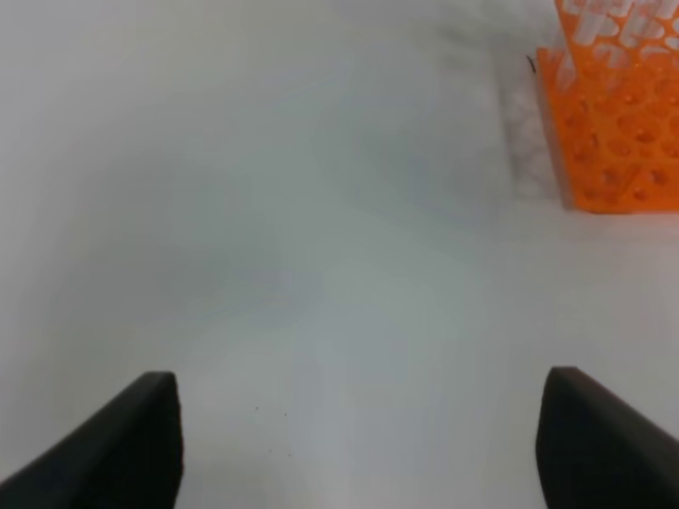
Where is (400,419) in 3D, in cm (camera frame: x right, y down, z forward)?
(2.9, 8.5, 34.0)

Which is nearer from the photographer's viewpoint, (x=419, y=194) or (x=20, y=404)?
(x=20, y=404)

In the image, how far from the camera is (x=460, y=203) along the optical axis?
43.4 centimetres

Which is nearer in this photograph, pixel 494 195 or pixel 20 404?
pixel 20 404

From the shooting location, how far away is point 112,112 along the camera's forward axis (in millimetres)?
459

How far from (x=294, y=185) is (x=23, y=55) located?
0.237m

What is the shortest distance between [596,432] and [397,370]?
0.852ft

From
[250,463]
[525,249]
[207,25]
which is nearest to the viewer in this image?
[250,463]

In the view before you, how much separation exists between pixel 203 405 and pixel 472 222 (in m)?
0.206

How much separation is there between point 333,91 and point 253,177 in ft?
0.344

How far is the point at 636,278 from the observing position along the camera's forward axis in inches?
15.63

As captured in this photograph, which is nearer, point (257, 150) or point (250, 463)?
point (250, 463)

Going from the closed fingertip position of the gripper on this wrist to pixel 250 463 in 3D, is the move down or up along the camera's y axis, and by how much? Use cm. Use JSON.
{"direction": "down", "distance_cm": 7.3}

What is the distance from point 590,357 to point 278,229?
200 mm

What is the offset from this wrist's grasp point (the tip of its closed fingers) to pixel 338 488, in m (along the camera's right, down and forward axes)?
(-0.006, 0.083, 0.194)

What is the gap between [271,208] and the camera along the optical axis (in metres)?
0.420

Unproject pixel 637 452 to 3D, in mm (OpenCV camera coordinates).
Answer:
(41, 27, 90)

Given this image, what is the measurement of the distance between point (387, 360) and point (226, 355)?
90 millimetres

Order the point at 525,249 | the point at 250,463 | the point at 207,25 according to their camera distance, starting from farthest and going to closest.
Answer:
the point at 207,25
the point at 525,249
the point at 250,463

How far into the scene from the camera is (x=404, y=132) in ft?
1.539

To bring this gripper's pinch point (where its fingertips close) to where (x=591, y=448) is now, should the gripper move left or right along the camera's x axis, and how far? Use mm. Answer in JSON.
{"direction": "right", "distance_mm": 35}

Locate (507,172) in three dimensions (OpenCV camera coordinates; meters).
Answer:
(0.114, -0.060, 0.453)

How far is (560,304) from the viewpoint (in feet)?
1.264

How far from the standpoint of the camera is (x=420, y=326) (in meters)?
0.375

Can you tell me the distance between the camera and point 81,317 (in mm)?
366

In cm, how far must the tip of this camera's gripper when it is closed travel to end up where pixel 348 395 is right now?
22.8

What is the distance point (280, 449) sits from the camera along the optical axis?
0.328m
